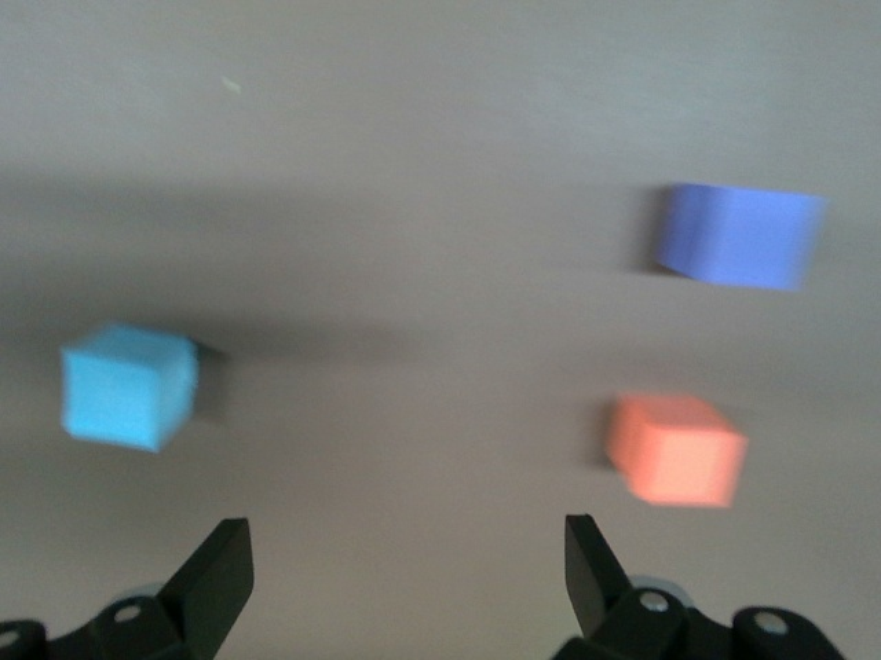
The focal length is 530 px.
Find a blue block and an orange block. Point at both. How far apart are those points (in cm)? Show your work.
Blue block: at (130, 377), depth ≈ 35.6 cm
Orange block: at (677, 453), depth ≈ 37.7 cm
Offset across the image ≈ 38.2 cm
Depth offset = 37.7 - 35.6 = 2.1 cm
Straight-line distance = √(offset across the image² + depth offset²) = √(38.2² + 2.1²) = 38.3 cm
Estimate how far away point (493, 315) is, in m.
0.412
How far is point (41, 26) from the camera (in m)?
0.343
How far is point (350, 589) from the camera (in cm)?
49.9
